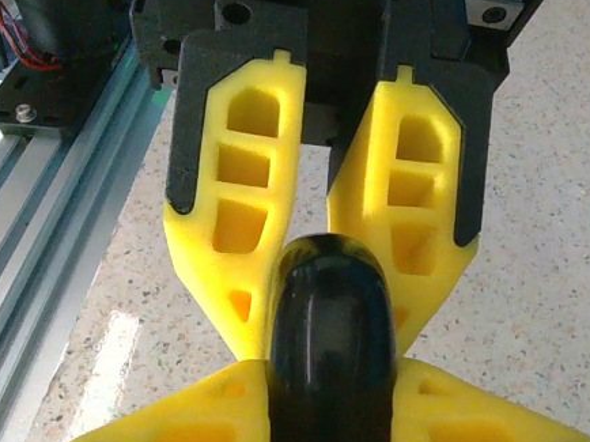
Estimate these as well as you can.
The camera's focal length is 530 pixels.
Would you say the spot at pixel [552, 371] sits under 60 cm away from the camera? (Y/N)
Y
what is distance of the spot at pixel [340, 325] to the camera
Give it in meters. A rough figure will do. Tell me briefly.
The spot at pixel [340, 325] sits 0.08 m from the camera.
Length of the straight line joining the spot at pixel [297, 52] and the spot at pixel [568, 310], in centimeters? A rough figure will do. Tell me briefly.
From the spot at pixel [297, 52] to the spot at pixel [568, 310] it is 26 cm.
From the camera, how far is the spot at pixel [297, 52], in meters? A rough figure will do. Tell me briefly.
In camera coordinates, the spot at pixel [297, 52] has a depth of 0.11 m.
